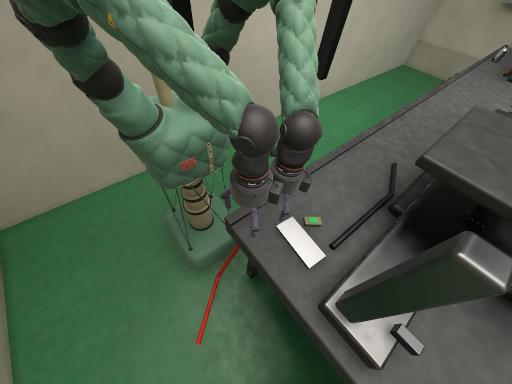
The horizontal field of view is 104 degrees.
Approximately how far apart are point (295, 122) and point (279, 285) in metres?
0.483

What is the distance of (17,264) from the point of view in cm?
137.3

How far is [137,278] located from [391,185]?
1.617 metres

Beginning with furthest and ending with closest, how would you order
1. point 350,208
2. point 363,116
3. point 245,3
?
point 363,116 > point 350,208 > point 245,3

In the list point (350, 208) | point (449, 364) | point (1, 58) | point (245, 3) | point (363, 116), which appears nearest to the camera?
point (245, 3)

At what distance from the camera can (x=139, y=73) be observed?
1.415 m

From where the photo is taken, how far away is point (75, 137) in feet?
4.663

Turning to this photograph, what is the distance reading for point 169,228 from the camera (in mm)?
1429

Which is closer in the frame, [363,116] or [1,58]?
[1,58]

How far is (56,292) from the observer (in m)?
1.291

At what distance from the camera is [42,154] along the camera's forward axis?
1365 mm

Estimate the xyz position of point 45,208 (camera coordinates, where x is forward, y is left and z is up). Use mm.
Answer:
(1605, 1683, -132)

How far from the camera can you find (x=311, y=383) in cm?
112.1

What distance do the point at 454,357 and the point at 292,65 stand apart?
32.86 inches

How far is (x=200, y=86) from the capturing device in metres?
0.240

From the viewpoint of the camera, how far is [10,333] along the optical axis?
1.152 m

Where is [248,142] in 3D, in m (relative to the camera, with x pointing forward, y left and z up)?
(0.273, 0.010, 0.067)

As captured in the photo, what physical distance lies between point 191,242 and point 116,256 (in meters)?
0.597

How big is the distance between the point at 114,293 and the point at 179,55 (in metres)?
1.597

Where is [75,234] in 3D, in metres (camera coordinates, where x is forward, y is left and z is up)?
(1.530, 1.376, -0.324)

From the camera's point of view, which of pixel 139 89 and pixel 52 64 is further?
pixel 52 64

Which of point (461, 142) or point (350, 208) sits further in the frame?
point (350, 208)

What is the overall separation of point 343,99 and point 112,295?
366.2 cm
